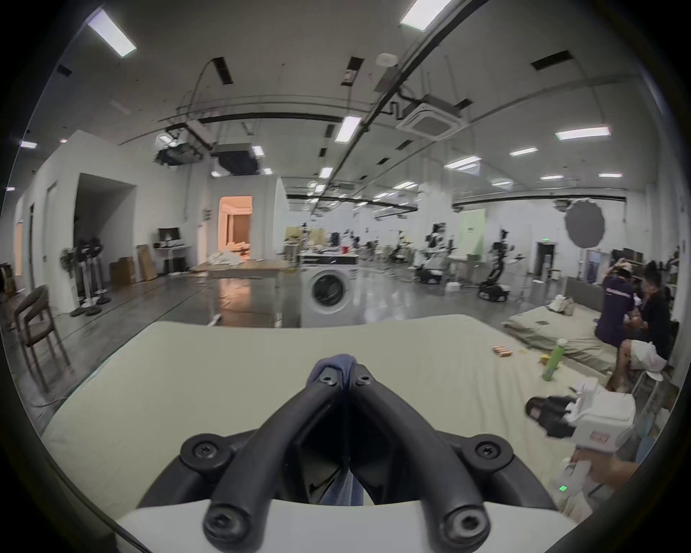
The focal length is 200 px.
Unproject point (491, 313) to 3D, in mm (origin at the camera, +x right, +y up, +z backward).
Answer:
(2542, -632, -2937)

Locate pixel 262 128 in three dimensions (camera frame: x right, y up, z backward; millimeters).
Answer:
(-3124, 5588, -5931)

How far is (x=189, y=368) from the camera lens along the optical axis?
0.548m

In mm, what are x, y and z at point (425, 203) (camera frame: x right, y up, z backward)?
(2928, 2696, -6879)

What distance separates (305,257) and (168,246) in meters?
4.873

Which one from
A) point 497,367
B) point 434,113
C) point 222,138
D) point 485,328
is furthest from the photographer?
point 222,138

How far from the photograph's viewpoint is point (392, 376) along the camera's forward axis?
66.1 cm

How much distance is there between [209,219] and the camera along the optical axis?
18.736 ft

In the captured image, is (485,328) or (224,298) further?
(224,298)

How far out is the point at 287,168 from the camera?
7915 millimetres

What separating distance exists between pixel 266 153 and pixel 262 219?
3.754 m

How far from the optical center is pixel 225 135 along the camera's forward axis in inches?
192.79

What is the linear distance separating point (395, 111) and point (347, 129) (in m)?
1.130

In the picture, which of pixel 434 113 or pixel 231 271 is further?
pixel 434 113

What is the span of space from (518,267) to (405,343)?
15.547 ft

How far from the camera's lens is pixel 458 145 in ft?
20.230

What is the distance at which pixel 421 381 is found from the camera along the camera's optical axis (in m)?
0.625

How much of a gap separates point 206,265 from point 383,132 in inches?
299.57

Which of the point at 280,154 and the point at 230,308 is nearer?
the point at 230,308

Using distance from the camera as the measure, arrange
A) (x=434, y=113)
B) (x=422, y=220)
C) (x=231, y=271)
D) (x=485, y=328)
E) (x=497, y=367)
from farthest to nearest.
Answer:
1. (x=422, y=220)
2. (x=434, y=113)
3. (x=231, y=271)
4. (x=485, y=328)
5. (x=497, y=367)

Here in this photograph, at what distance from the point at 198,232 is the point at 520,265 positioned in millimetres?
8838

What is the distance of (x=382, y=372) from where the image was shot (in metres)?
0.686

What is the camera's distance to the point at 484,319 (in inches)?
105.03
